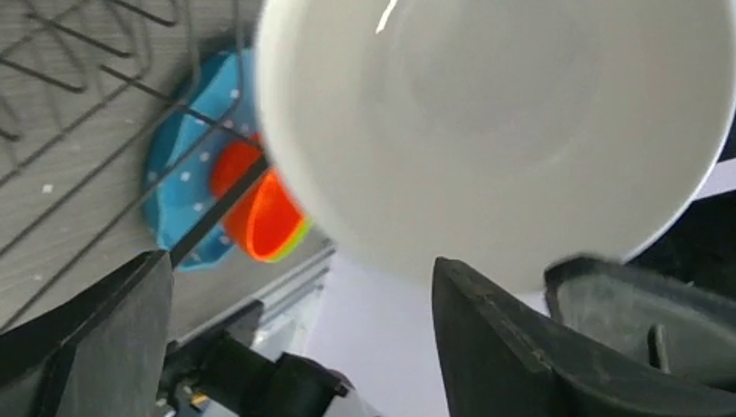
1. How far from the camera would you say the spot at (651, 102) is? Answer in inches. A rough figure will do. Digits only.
7
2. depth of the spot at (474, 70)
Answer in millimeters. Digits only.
190
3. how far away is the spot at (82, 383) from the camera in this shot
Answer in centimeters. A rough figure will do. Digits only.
9
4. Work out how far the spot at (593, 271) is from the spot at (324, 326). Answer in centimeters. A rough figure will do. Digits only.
85
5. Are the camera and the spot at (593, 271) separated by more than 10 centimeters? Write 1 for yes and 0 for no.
1
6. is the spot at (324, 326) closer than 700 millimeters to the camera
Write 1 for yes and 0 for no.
0
